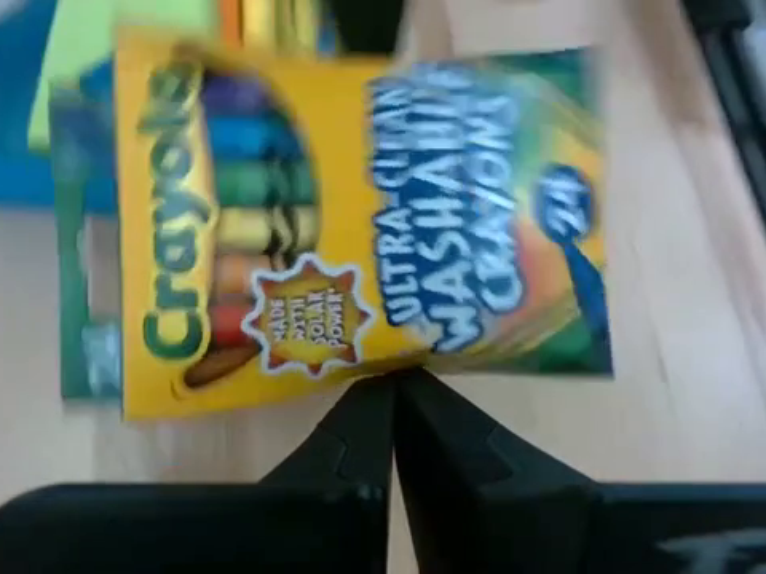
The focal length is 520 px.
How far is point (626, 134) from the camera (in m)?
0.190
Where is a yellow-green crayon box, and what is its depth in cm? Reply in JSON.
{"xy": [361, 214], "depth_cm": 8.3}
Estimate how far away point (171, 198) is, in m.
0.081
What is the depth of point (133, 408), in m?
0.083
